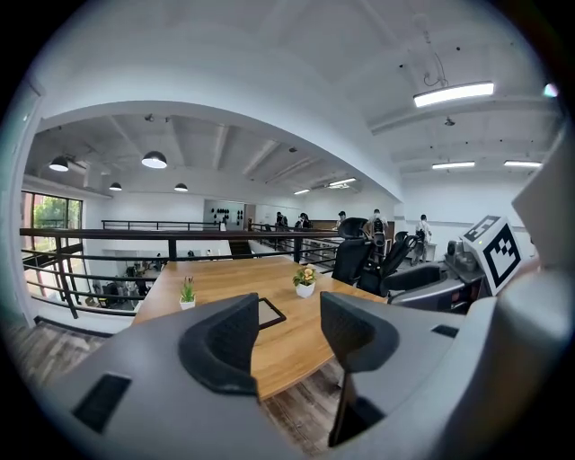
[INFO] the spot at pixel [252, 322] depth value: 0.08m
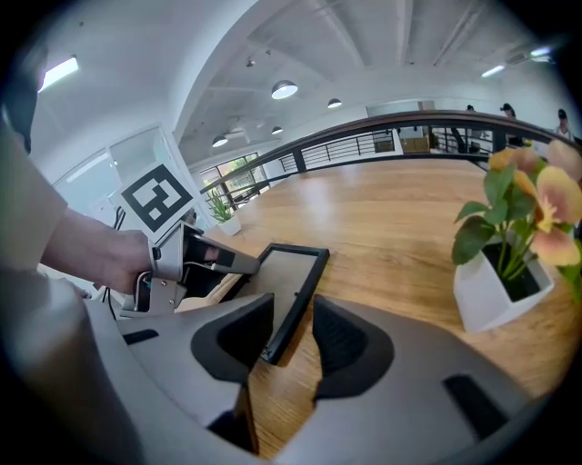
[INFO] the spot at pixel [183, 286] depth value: 0.12m
